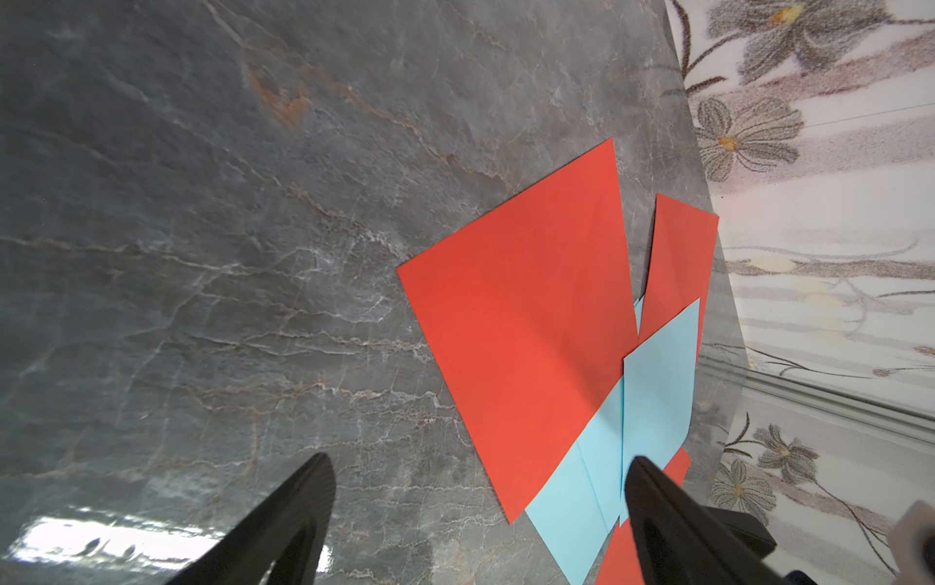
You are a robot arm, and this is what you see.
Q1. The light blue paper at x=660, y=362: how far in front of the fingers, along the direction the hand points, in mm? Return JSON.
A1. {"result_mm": 228}

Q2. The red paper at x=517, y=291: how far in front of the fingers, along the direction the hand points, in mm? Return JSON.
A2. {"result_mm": 118}

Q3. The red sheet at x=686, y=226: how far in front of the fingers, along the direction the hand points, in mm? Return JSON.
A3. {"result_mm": 285}

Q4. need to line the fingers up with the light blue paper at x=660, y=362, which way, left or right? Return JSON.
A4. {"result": "right"}

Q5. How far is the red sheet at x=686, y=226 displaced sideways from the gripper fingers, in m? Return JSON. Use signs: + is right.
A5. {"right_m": 0.231}

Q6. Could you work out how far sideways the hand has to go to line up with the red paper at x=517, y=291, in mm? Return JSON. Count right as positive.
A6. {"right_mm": 26}

